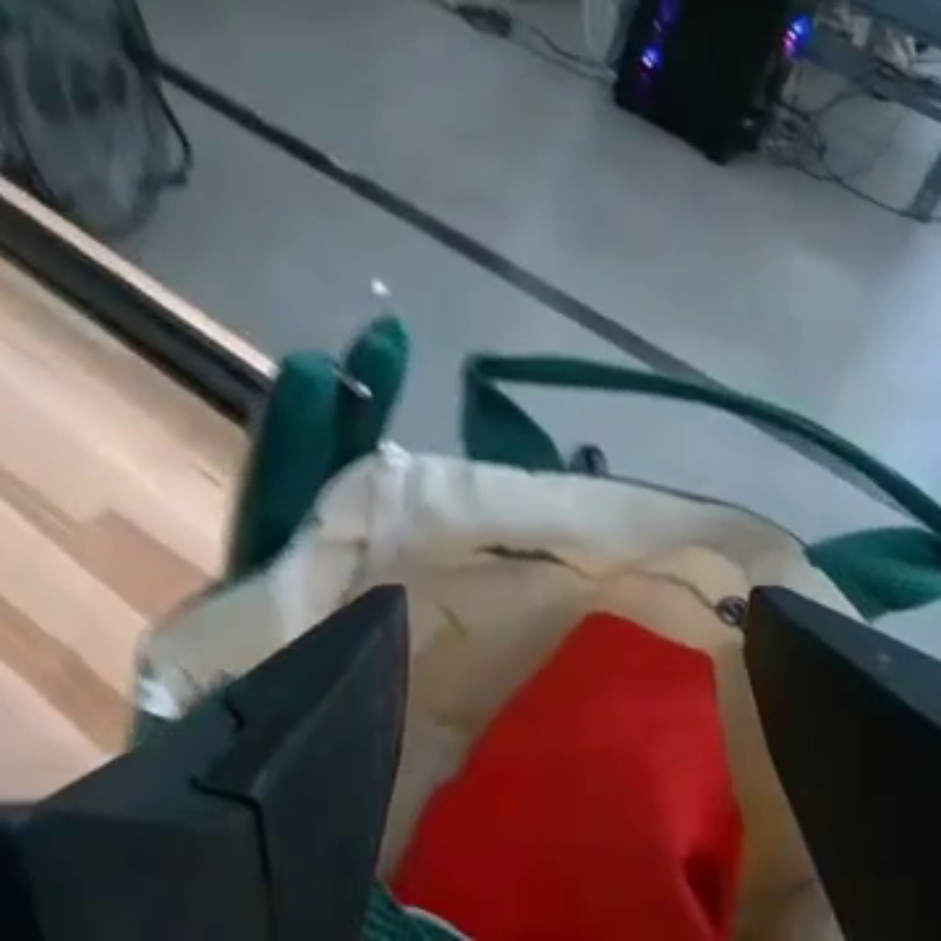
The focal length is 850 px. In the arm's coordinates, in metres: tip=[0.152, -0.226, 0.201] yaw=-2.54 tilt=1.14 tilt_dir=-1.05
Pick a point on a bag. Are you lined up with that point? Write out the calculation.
Bag: at (516, 544)
Going straight down, the gripper lands at: (476, 893)
Gap right in the picture ≈ 0.005 m
Gap up in the picture ≈ 0.079 m
Picture right, in the arm's axes = (cos(yaw), sin(yaw)) = (cos(-2.54), sin(-2.54)) = (-0.824, -0.566)
Picture up, in the arm's axes = (-sin(yaw), cos(yaw)) = (0.566, -0.824)
Move = gap right × picture right + gap up × picture up = 0.005 × (-0.824, -0.566) + 0.079 × (0.566, -0.824) = (0.041, -0.068) m
New position = tip + move = (0.152, -0.226) + (0.041, -0.068) = (0.193, -0.294) m
Distance to move = √(0.041² + (-0.068)²) = 0.079 m
Lined up (within 0.02 m)? 0.079 ≥ 0.02, so no
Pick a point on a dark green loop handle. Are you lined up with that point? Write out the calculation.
Dark green loop handle: at (900, 565)
Going straight down, the gripper lands at: (476, 893)
Gap right in the picture ≈ 0.105 m
Gap up in the picture ≈ 0.075 m
Picture right, in the arm's axes = (cos(yaw), sin(yaw)) = (cos(-2.54), sin(-2.54)) = (-0.824, -0.566)
Picture up, in the arm's axes = (-sin(yaw), cos(yaw)) = (0.566, -0.824)
Move = gap right × picture right + gap up × picture up = 0.105 × (-0.824, -0.566) + 0.075 × (0.566, -0.824) = (-0.044, -0.121) m
New position = tip + move = (0.152, -0.226) + (-0.044, -0.121) = (0.108, -0.347) m
Distance to move = √((-0.044)² + (-0.121)²) = 0.129 m
Lined up (within 0.02 m)? 0.129 ≥ 0.02, so no
